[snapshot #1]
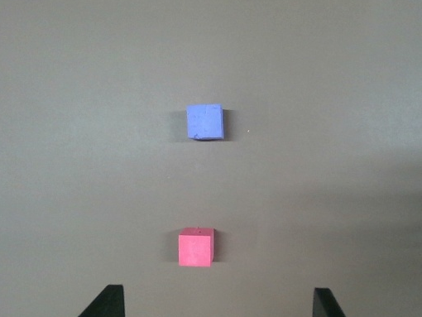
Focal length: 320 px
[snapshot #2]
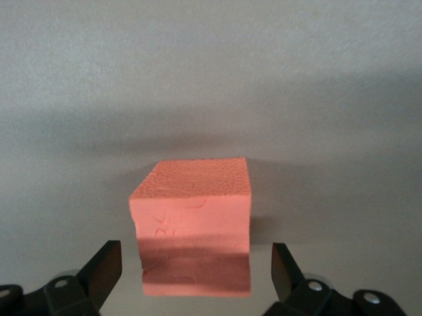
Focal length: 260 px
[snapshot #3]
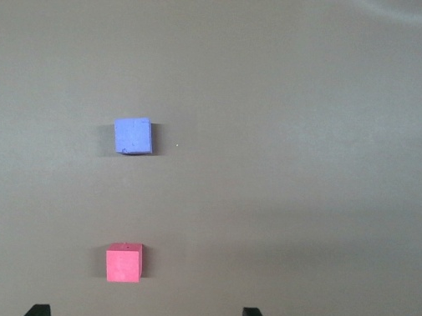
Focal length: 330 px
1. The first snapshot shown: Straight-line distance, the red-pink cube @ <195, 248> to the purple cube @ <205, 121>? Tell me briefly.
From the red-pink cube @ <195, 248> to the purple cube @ <205, 121> it is 23 centimetres.
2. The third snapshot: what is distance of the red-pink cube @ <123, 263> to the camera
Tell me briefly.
Along the camera's viewing axis, the red-pink cube @ <123, 263> is 59 centimetres out.
